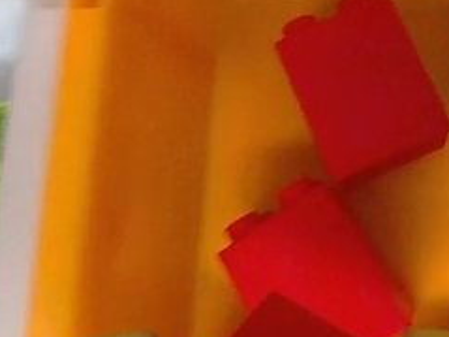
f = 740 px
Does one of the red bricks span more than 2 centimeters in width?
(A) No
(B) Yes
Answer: (B)
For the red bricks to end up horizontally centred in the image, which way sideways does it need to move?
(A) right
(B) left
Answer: (B)
